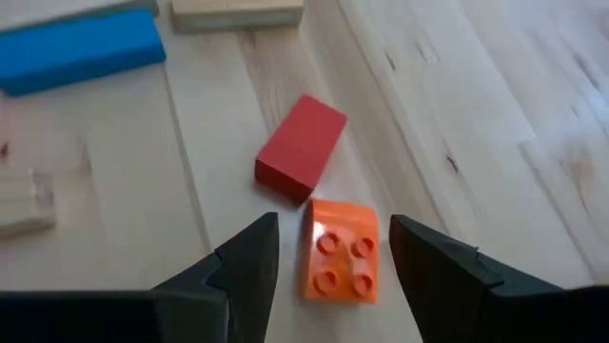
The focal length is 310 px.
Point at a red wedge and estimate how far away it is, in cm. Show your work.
Pixel: (300, 148)
Endpoints: (273, 132), (326, 162)
Span in pixels = √((326 − 273)² + (162 − 132)²) = 61 px
True span ≈ 2.9 cm
Depth = focal length × true span / span in pixels = 310 × 2.9 / 61 = 14.7 cm
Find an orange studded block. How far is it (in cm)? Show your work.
Pixel: (343, 252)
Endpoints: (337, 302), (342, 202)
Span in pixels = √((342 − 337)² + (302 − 202)²) = 100 px
True span ≈ 4.4 cm
Depth = focal length × true span / span in pixels = 310 × 4.4 / 100 = 13.6 cm
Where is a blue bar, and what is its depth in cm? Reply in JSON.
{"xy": [82, 52], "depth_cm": 15.0}
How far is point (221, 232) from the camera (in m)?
0.148
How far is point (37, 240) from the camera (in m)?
0.132
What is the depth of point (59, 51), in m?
0.148
